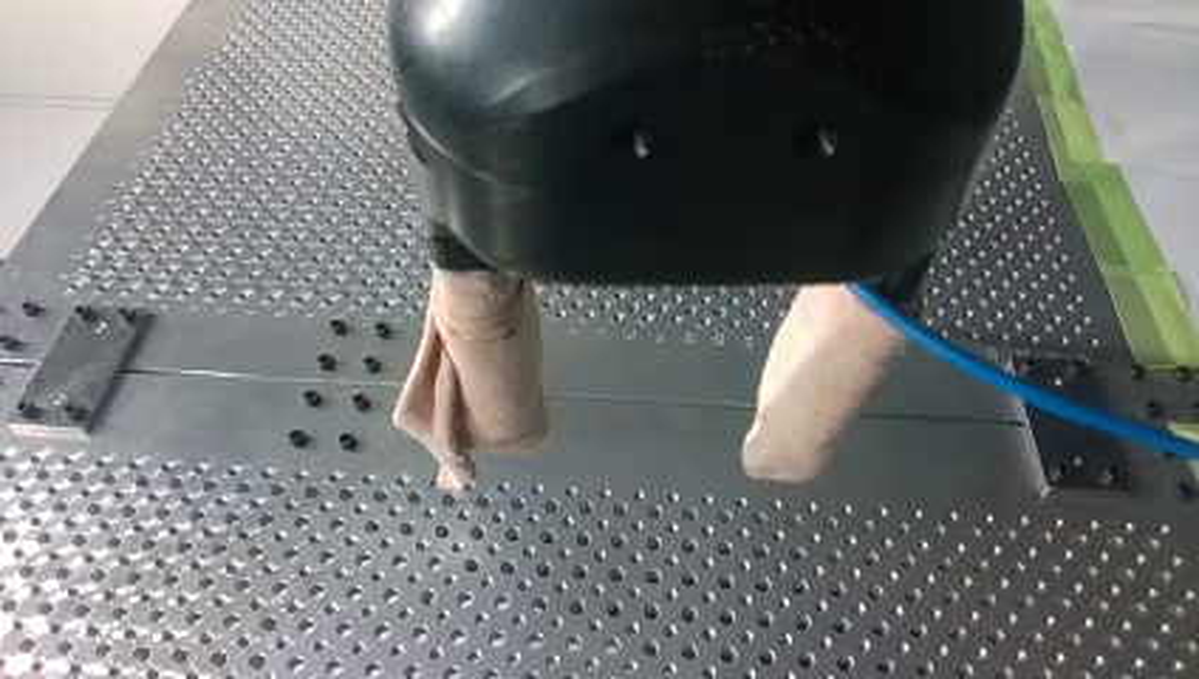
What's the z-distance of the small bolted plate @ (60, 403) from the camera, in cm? 53.3 centimetres
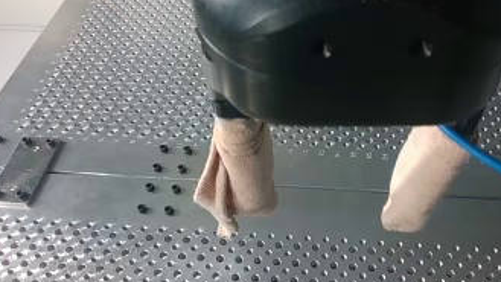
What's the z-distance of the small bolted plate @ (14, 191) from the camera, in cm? 53.1 centimetres
